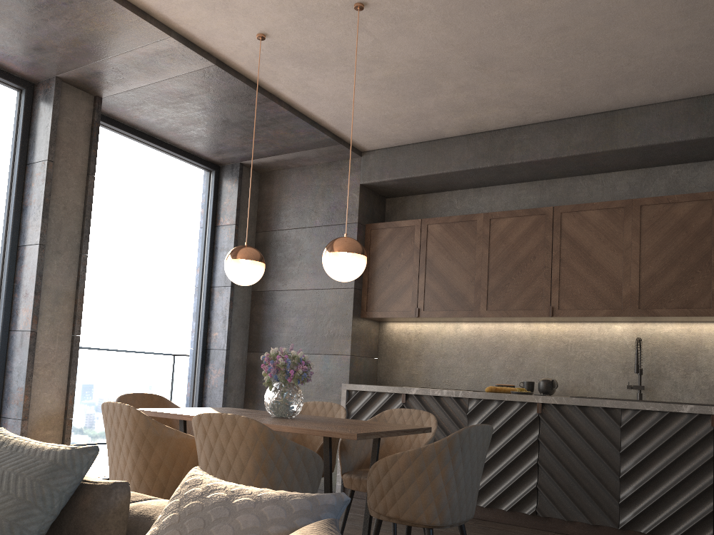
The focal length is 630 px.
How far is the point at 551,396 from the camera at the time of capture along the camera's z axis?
4451 millimetres

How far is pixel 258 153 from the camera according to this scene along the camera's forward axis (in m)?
5.90

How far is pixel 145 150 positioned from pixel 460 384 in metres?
3.42

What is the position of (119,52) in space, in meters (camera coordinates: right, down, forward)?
(-1.53, -1.38, 4.18)

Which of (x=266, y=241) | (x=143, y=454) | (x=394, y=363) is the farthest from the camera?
(x=266, y=241)

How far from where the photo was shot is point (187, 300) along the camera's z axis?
231 inches

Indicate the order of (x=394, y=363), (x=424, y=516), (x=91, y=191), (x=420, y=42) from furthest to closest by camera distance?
(x=394, y=363) > (x=91, y=191) > (x=420, y=42) > (x=424, y=516)

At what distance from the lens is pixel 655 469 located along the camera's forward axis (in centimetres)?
405

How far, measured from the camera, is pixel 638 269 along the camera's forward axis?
179 inches

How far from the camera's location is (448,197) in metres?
5.84

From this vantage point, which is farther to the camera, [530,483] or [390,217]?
[390,217]

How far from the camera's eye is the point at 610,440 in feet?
13.8

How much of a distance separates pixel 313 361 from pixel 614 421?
8.63 ft

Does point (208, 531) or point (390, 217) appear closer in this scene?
point (208, 531)

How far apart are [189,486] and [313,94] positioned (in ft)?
12.0

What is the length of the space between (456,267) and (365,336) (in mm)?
1085

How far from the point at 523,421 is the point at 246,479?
2.69 metres

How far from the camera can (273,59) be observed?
427 centimetres

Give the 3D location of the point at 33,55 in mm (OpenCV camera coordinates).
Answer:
(-2133, -1390, 4294)

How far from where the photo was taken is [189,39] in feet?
13.4

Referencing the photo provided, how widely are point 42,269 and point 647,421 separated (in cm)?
424

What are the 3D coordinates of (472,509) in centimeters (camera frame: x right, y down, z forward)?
(52, 109, 276)

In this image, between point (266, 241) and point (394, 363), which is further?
point (266, 241)
